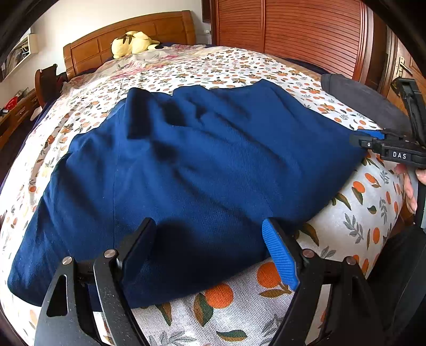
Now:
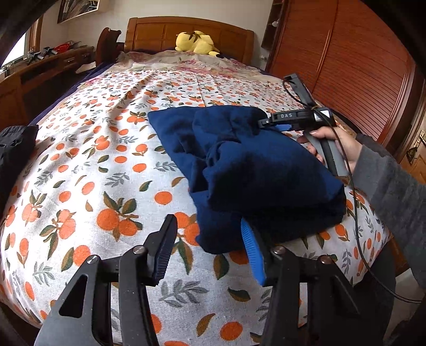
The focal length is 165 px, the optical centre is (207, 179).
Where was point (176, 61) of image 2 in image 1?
[116, 70]
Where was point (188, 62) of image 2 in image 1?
[127, 66]
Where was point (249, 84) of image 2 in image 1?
[182, 65]
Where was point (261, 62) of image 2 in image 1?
[207, 37]
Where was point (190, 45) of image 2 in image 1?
[126, 48]
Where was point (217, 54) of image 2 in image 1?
[156, 45]
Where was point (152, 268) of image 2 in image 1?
on the gripper
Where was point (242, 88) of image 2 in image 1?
[170, 74]
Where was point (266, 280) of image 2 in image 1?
on the gripper
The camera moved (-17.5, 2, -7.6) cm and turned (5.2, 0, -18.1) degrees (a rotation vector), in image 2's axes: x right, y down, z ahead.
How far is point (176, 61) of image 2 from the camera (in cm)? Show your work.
Same point in image 1: (116, 70)
Lens distortion: too large to triangulate
Depth ≈ 107.3 cm
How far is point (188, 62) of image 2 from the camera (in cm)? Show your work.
Same point in image 1: (127, 66)
Lens distortion: too large to triangulate
Depth ≈ 108.2 cm
